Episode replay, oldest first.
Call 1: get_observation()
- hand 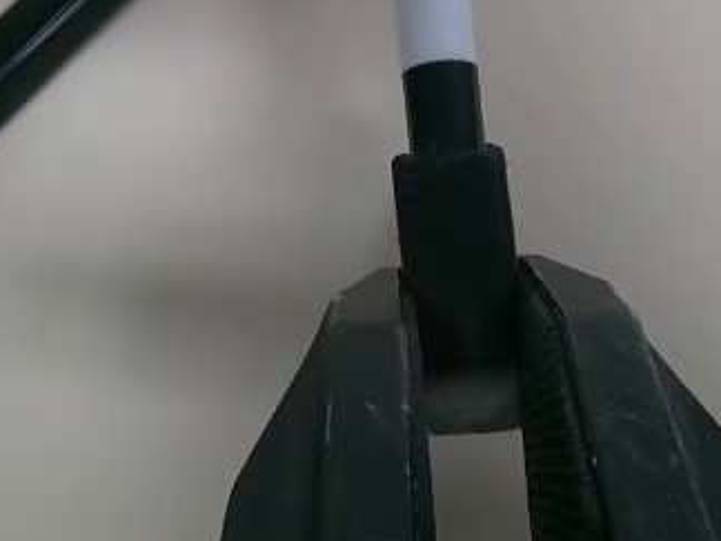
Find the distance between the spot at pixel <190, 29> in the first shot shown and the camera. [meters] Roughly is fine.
0.14 meters
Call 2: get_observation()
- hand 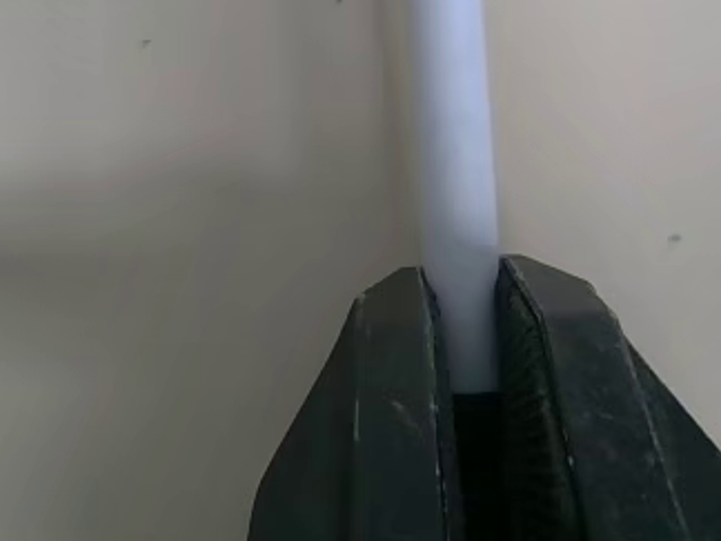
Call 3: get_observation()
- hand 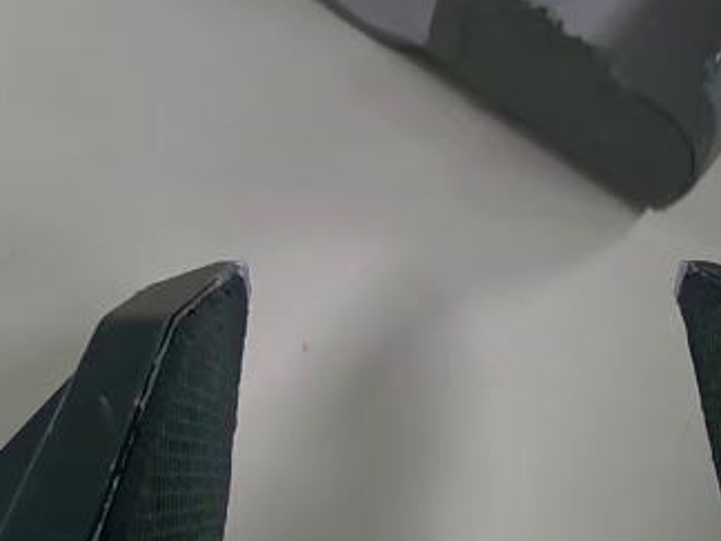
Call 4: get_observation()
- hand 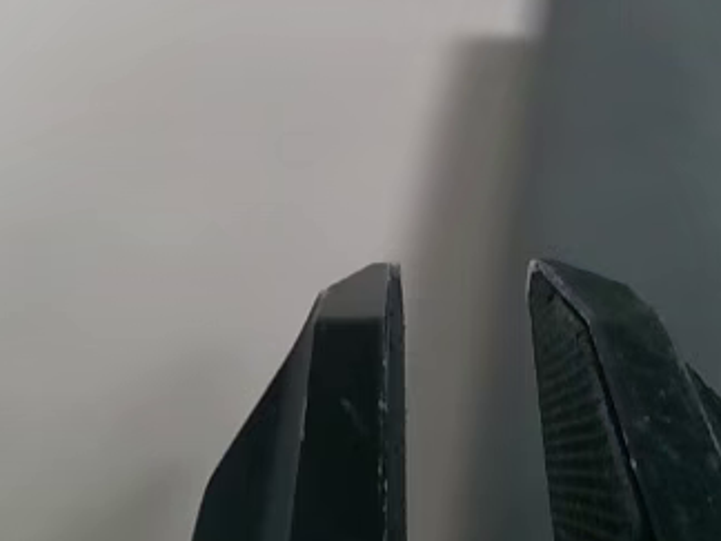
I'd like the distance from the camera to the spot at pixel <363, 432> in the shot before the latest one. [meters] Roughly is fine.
0.14 meters
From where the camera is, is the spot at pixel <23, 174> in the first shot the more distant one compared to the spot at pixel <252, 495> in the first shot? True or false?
true
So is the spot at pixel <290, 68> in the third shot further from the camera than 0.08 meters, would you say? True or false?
true
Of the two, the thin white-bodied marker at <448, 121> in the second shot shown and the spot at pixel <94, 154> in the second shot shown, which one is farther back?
the spot at pixel <94, 154> in the second shot shown
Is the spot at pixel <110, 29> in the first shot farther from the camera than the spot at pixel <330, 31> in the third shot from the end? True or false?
true
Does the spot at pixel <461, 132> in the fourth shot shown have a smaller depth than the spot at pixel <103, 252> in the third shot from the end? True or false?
false
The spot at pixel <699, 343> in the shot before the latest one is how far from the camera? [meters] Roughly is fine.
0.10 meters
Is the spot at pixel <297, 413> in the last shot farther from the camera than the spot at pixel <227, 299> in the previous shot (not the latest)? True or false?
false
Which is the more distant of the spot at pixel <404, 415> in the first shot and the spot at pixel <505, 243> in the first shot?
the spot at pixel <505, 243> in the first shot
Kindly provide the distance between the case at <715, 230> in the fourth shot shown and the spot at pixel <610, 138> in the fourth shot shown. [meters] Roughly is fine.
0.02 meters
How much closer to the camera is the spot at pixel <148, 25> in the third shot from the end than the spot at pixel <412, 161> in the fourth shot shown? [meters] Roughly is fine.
0.05 meters
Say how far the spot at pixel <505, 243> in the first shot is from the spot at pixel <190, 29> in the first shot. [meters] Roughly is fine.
0.07 meters
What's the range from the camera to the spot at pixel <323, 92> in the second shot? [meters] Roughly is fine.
0.11 meters
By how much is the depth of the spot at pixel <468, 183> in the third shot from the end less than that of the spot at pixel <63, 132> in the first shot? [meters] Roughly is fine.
0.04 meters
